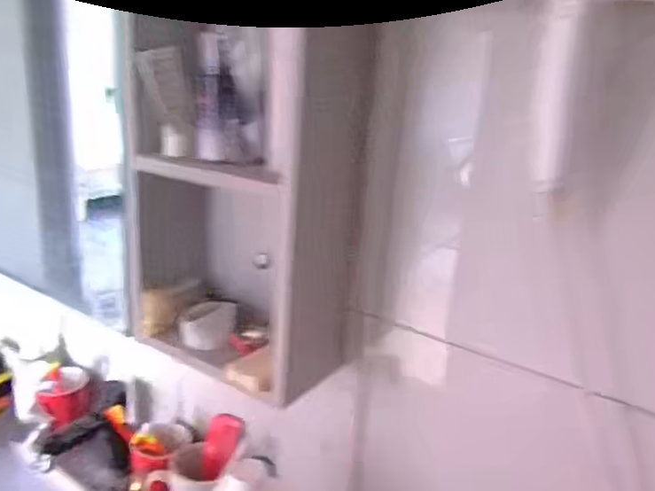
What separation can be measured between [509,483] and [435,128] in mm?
359

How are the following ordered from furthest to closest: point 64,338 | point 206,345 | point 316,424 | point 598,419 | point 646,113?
point 64,338
point 316,424
point 206,345
point 598,419
point 646,113

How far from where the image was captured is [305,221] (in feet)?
1.902

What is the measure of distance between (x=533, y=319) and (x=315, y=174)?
0.251 m

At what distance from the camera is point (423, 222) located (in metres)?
0.645

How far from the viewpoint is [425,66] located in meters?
0.604

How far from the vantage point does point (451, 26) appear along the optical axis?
1.888 ft

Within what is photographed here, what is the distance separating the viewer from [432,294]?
2.142 ft

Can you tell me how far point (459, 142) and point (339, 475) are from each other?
462 millimetres

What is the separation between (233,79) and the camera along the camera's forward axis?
0.625 meters

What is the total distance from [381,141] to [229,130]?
158mm

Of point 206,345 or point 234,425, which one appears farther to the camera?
point 234,425

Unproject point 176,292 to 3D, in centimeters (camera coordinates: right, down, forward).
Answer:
(-18.4, 5.8, 74.2)

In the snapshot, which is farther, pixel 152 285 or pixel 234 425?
pixel 234 425

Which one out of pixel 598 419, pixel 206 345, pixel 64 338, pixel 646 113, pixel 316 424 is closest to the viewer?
pixel 646 113

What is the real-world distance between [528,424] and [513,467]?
46 mm

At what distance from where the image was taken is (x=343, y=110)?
629mm

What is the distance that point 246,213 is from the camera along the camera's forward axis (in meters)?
0.674

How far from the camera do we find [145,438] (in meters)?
0.822

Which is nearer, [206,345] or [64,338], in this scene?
[206,345]

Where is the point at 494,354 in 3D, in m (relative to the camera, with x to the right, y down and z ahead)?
(0.167, 0.110, 0.625)

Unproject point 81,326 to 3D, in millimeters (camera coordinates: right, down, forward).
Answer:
(-422, 139, 1039)

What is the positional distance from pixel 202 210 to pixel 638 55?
0.484 m
